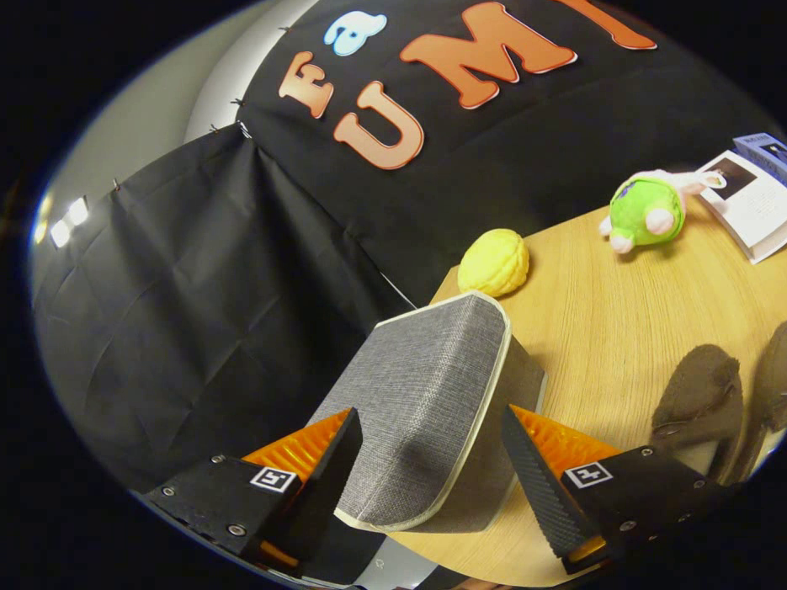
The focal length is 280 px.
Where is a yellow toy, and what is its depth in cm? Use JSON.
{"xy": [493, 262], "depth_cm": 49.9}
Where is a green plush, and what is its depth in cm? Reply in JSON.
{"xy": [646, 211], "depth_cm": 26.3}
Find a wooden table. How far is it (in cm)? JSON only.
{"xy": [609, 320], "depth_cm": 31.3}
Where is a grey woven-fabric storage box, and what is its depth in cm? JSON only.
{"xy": [424, 396], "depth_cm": 18.3}
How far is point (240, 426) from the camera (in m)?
0.657
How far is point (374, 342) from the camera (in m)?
0.333
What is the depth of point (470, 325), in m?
0.234
